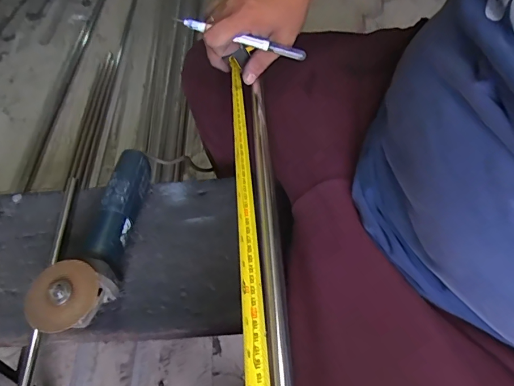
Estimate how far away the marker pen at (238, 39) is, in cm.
47.7
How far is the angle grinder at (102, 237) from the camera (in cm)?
59.5
